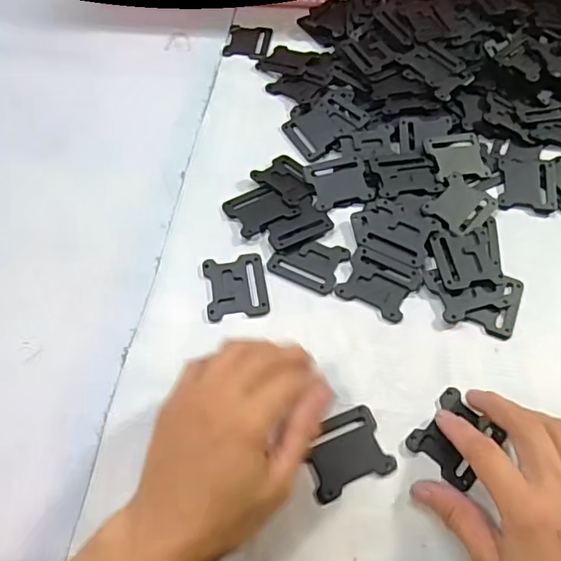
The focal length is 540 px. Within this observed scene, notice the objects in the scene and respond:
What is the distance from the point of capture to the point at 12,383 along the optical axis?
35.2 centimetres

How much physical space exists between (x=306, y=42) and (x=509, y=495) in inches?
18.11

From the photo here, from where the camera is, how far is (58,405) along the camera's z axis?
1.133 feet

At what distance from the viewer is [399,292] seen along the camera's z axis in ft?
1.279

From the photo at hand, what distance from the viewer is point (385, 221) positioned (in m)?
0.415

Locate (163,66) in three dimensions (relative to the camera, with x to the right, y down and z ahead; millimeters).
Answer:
(-115, -211, 534)

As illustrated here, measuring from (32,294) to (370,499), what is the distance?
0.273 m

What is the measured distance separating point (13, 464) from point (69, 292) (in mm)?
123

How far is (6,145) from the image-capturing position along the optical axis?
481mm

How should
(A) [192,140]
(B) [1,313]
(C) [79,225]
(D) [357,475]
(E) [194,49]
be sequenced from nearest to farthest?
1. (D) [357,475]
2. (B) [1,313]
3. (C) [79,225]
4. (A) [192,140]
5. (E) [194,49]

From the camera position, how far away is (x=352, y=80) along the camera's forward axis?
501 millimetres

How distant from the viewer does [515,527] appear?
26.2 centimetres

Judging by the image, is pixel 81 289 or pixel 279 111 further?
pixel 279 111

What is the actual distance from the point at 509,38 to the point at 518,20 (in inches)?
1.03

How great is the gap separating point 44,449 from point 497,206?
37.1 centimetres

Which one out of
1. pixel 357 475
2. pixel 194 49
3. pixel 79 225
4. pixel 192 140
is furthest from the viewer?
pixel 194 49

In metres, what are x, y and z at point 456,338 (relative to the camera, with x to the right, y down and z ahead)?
(0.120, 0.040, 0.372)

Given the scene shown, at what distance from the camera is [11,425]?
339mm

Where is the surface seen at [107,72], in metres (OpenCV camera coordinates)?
(-0.167, -0.201, 0.525)

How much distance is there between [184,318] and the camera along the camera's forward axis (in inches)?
15.02

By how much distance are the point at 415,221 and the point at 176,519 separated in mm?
268

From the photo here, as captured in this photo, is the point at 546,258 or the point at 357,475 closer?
the point at 357,475

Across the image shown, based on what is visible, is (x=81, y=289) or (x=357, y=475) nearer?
(x=357, y=475)
